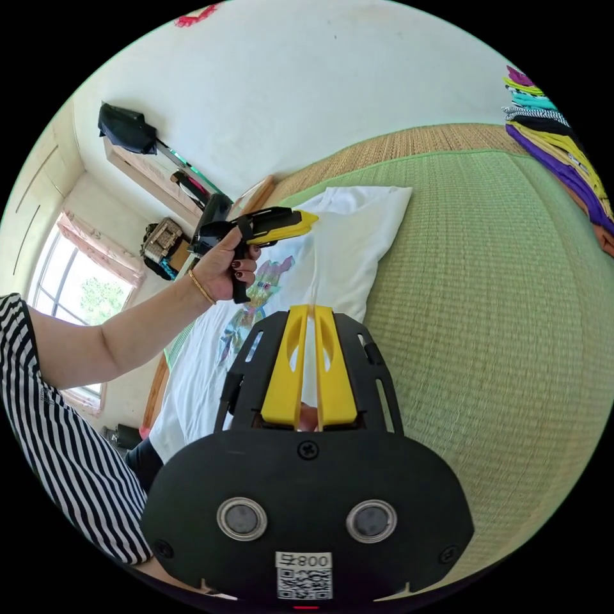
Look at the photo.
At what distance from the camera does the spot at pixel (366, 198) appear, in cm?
It's about 33.8 centimetres away.
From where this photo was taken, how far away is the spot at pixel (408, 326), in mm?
I'd say 193 millimetres.
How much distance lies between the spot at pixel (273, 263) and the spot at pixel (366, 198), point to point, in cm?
27.8 centimetres or so.
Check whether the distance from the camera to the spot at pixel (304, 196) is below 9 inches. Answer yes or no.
no
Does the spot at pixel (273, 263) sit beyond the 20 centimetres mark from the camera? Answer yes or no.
yes
